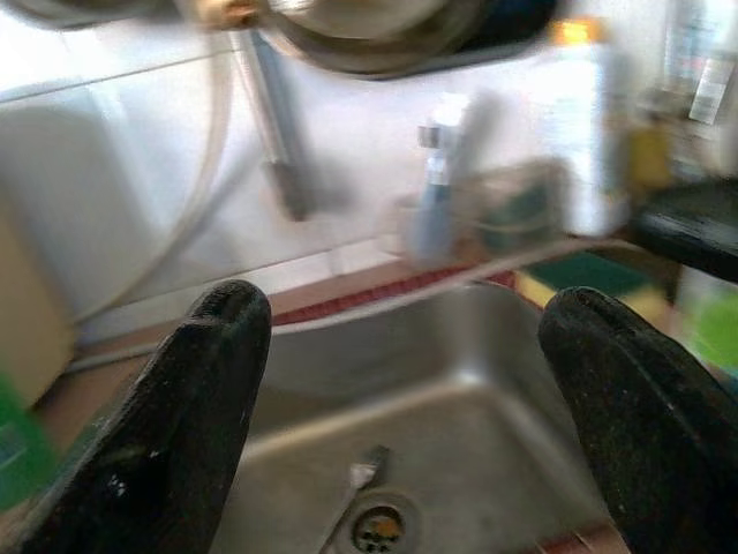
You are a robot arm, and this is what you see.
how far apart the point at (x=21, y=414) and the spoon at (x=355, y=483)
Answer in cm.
31.0

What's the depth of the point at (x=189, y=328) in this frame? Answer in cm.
7.6

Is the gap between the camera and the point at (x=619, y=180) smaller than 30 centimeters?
No

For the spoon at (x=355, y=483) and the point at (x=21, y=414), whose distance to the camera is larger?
spoon at (x=355, y=483)

